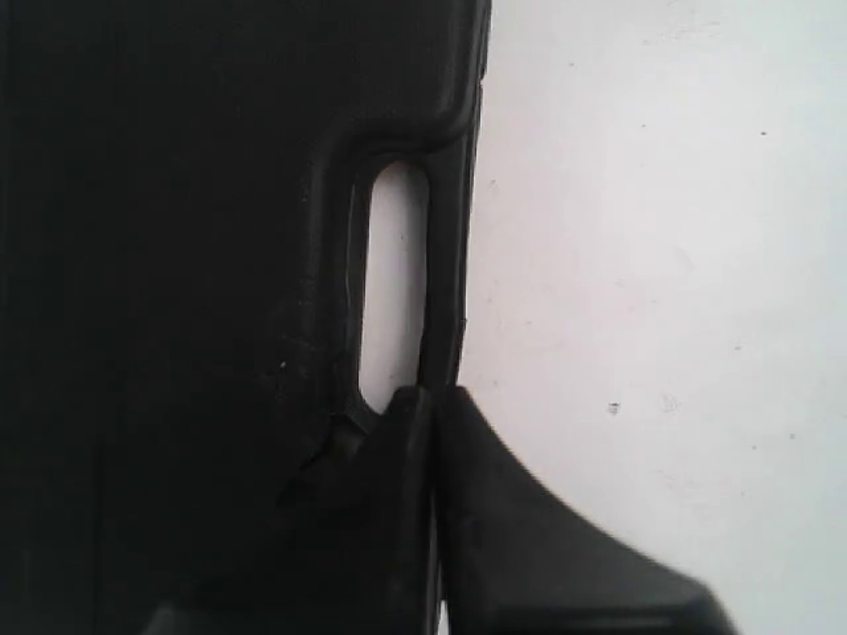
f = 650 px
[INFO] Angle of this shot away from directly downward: 9 deg
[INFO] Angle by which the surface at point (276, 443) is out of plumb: 89 deg
